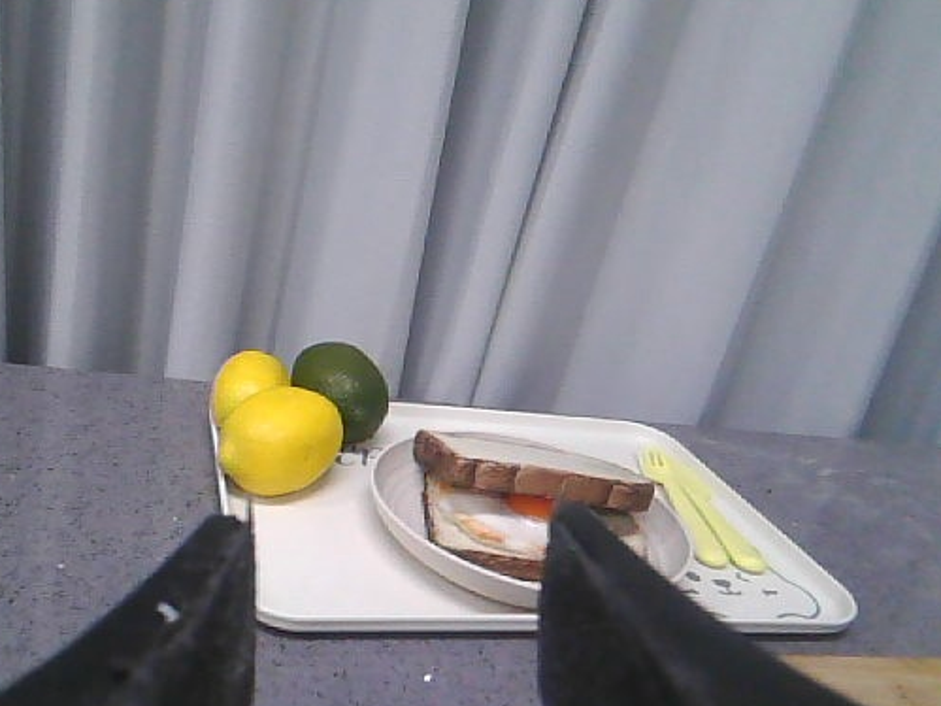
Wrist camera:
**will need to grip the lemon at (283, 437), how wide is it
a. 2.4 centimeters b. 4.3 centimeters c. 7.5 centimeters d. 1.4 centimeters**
c.

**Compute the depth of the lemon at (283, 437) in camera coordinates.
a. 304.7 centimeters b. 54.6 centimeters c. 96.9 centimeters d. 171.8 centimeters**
b.

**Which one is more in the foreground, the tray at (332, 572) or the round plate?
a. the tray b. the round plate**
a.

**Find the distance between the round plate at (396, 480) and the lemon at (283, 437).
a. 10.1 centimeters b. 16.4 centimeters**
a.

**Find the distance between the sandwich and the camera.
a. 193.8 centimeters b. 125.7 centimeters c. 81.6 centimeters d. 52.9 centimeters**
d.

